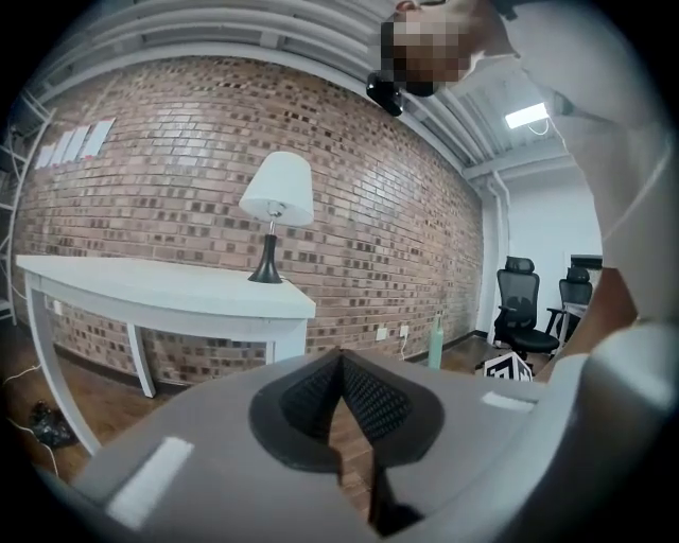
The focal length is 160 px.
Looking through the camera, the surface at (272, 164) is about 0.363 m away.
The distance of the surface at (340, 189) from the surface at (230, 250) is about 0.724 m.
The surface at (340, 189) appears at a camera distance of 0.947 m.
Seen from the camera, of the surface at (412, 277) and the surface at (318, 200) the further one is the surface at (412, 277).
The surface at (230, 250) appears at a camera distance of 0.698 m.
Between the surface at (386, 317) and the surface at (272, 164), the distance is 1.150 m.
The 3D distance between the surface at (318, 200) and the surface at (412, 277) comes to 0.945 m.
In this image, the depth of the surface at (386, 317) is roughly 1.155 m.
